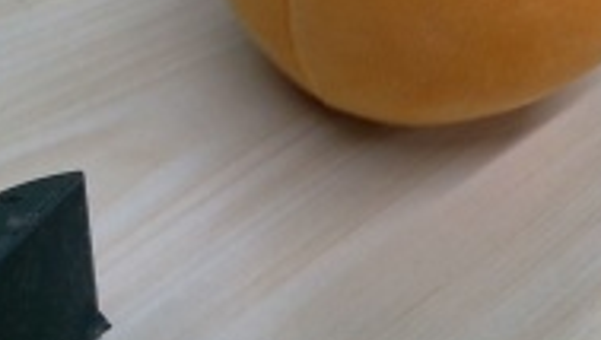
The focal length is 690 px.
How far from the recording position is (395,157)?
19.0 cm

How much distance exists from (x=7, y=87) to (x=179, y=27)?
5.5 centimetres

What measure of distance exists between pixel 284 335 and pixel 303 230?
0.029 meters

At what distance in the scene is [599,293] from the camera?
0.165m

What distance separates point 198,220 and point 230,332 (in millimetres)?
32

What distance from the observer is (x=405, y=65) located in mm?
148

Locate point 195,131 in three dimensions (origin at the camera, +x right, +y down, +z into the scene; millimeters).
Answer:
(-29, -11, 193)

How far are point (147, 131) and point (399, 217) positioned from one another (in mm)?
73

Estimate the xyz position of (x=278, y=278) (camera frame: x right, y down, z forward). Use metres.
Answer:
(-0.005, 0.025, 0.164)

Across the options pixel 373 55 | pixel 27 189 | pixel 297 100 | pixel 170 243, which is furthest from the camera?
pixel 297 100

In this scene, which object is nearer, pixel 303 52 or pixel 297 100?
pixel 303 52

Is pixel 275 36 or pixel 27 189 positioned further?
pixel 275 36

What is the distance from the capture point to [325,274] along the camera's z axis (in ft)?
0.542

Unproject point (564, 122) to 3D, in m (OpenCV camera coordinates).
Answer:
(0.079, -0.014, 0.203)

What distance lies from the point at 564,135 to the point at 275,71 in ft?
0.289

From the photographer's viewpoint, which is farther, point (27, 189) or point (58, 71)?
point (58, 71)

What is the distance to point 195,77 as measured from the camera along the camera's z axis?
8.15 inches

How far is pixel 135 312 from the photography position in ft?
0.513

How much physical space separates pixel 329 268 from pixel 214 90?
6.8 cm

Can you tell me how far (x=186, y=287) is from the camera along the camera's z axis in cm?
16.1

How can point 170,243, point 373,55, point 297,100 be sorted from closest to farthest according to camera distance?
point 373,55 < point 170,243 < point 297,100

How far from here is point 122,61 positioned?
0.690ft

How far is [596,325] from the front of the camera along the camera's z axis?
0.522 ft
